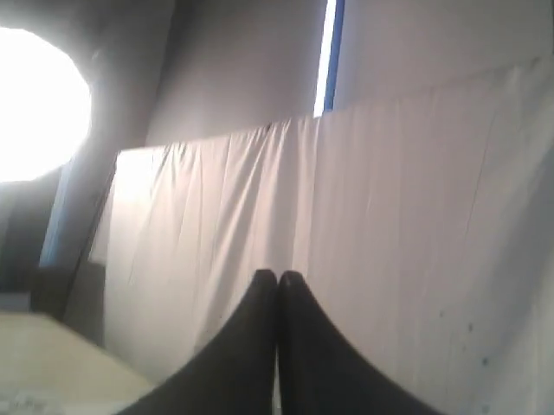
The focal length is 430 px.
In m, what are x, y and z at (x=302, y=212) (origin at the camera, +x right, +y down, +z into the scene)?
(0.071, 0.061, 1.133)

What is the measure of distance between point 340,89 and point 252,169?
35.4 cm

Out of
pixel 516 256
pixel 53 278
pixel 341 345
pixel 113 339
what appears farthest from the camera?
pixel 53 278

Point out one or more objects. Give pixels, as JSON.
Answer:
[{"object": "bright round light", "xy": [35, 104]}]

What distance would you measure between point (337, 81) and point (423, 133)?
1.428 ft

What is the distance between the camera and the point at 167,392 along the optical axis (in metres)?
0.063

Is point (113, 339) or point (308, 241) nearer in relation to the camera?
point (308, 241)

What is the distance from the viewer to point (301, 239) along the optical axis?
1126 mm

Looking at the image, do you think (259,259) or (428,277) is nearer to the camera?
(428,277)

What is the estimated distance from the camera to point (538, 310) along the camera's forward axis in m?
0.712

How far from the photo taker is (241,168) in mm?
1359

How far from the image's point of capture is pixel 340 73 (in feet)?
4.125

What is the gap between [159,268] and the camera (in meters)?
1.681

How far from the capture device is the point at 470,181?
81.3 centimetres

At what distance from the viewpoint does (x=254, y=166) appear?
1304 millimetres

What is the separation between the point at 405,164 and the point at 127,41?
2.163 meters

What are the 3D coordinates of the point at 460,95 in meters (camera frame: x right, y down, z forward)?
(0.361, -0.184, 0.842)

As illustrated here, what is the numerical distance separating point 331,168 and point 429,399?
0.544 meters
